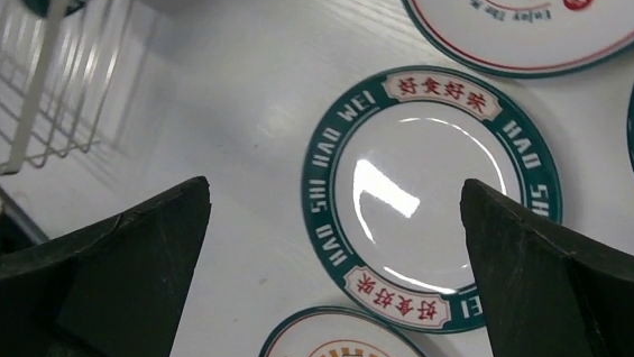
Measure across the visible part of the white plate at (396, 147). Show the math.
True size ≈ 19.8 cm
Edge pixels: (347, 294), (499, 92)
Size in pixels = √((499 − 347)² + (294 − 92)²) = 253 px
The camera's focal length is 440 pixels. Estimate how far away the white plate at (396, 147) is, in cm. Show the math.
Depth = focal length × true size ÷ size in pixels = 440 × 19.8 ÷ 253 = 34.4 cm
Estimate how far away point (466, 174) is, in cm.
33.0
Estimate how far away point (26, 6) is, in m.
0.352
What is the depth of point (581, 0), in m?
0.291
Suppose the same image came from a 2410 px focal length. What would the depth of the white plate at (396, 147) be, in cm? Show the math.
Depth = focal length × true size ÷ size in pixels = 2410 × 19.8 ÷ 253 = 188.6 cm
